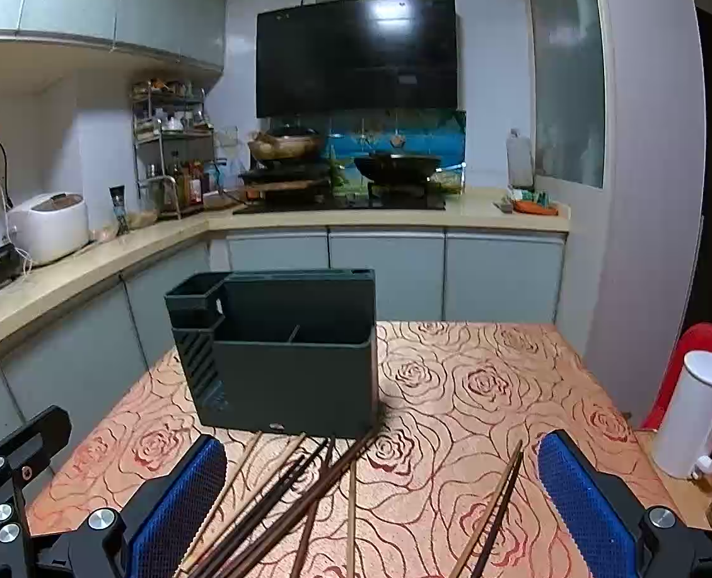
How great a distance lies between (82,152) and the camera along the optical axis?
1.072m

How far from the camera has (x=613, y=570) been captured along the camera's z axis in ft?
0.169

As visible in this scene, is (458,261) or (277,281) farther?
(458,261)

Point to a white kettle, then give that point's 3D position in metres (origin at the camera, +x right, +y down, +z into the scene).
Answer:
[701, 415], at (0.608, 0.205, 0.452)

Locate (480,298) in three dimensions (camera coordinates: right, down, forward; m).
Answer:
(0.401, 0.026, 1.208)

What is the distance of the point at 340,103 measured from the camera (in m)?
1.496

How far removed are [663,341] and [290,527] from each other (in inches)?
42.95

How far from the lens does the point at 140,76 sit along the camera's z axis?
1.240 m

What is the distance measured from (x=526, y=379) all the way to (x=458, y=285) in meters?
0.753

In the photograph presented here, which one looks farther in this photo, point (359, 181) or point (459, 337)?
point (359, 181)

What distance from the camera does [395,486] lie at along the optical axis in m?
0.321

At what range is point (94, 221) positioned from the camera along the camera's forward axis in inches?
45.60

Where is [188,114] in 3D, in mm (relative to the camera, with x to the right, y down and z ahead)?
(-751, -792, 1496)

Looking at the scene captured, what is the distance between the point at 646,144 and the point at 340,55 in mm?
1209

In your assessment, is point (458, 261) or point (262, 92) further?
point (262, 92)

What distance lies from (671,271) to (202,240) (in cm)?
146.6

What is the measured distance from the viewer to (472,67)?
4.732 ft

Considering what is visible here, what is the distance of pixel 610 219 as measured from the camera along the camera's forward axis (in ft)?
2.591
